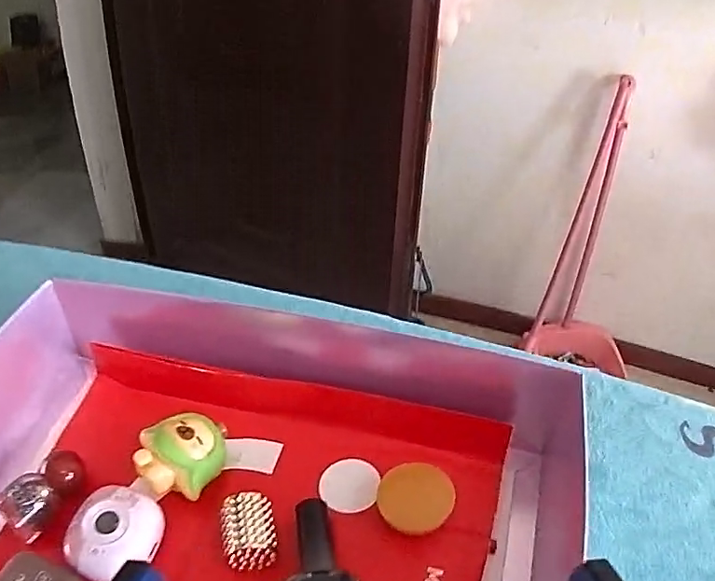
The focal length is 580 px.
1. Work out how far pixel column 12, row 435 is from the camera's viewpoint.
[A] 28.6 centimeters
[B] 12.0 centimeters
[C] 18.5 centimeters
A
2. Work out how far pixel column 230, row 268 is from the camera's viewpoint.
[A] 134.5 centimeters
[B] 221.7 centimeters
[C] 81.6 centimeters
A
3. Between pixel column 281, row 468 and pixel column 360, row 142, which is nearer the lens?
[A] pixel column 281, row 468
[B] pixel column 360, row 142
A
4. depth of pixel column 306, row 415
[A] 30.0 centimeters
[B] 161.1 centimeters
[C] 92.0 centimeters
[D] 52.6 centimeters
A
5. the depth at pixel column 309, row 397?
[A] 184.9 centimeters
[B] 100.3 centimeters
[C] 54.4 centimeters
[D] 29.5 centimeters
D
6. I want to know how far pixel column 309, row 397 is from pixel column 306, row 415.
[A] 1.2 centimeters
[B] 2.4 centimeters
A
